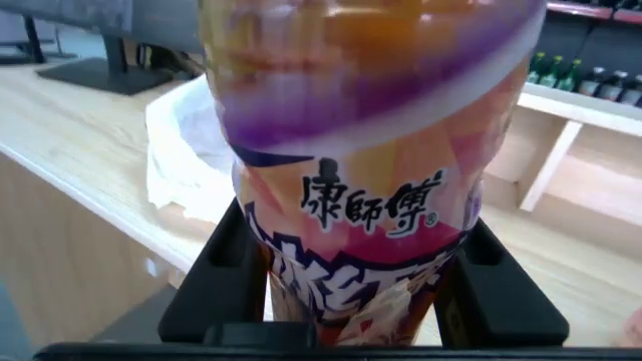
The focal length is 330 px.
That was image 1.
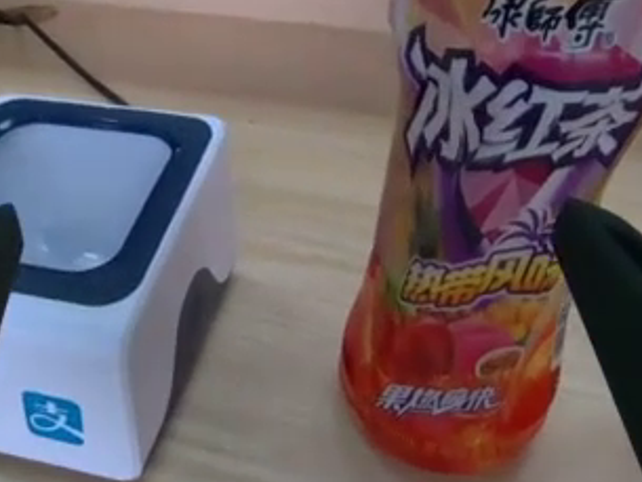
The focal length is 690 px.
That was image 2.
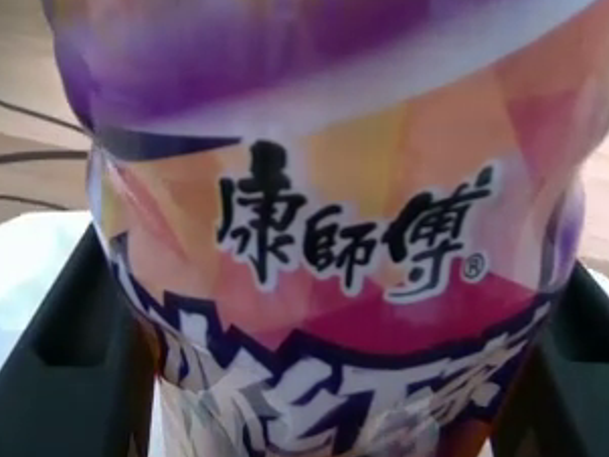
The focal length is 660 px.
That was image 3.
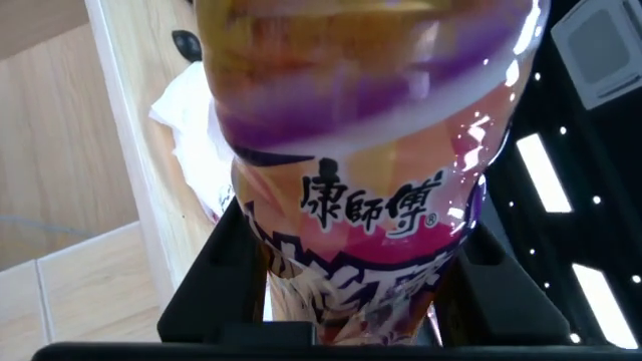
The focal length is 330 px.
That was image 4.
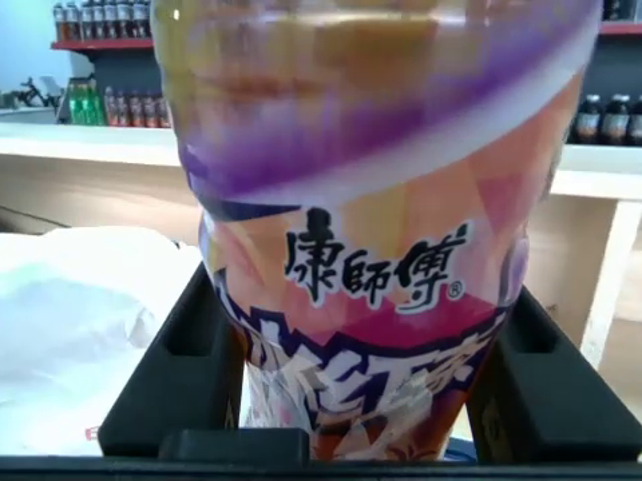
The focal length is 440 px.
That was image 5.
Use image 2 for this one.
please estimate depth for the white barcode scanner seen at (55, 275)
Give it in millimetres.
181

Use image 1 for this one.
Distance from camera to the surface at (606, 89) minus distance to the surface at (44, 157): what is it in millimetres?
1115

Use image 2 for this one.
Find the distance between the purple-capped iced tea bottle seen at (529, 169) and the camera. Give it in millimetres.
145

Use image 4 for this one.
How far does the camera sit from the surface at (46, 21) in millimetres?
957

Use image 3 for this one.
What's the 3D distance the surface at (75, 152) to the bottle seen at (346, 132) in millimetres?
491

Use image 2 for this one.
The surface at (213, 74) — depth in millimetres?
446

